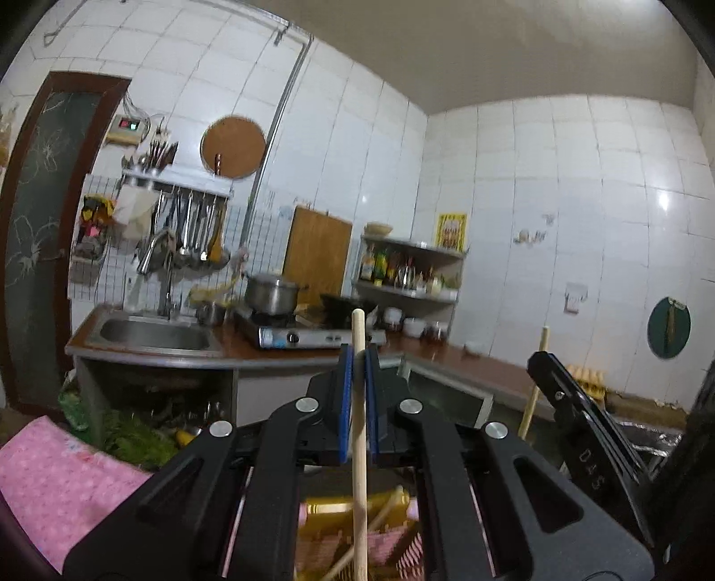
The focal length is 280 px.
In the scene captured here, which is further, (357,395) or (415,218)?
(415,218)

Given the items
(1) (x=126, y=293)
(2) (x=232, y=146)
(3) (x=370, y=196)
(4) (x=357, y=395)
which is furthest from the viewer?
(3) (x=370, y=196)

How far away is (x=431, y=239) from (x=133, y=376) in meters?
2.071

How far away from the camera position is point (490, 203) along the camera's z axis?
5.740ft

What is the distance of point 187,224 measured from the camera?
1086mm

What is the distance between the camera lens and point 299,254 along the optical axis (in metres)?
1.586

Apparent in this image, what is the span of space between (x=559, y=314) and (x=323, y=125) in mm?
1884

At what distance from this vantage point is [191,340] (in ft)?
2.974

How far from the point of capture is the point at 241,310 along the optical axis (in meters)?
1.210

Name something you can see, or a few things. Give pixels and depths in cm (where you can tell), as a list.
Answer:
- pink dotted cloth (58,483)
- sink (154,333): 84.1 cm
- yellow holder (340,514): 18.6 cm
- pale wooden stick (359,429): 11.0 cm
- rack (178,179): 101.6 cm
- kitchen counter (241,347): 98.7 cm

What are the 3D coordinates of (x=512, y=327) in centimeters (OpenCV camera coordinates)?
(98.6, 26.9, 154.9)

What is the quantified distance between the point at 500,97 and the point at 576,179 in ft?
3.100

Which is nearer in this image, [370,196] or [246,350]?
[246,350]

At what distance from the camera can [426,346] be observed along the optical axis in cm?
168.9

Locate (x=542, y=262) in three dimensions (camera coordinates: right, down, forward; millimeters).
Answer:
(1158, -143, 1443)

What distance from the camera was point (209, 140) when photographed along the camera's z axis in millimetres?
1126

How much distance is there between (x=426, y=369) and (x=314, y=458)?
53.84 inches

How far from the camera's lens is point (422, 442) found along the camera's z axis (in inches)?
2.48
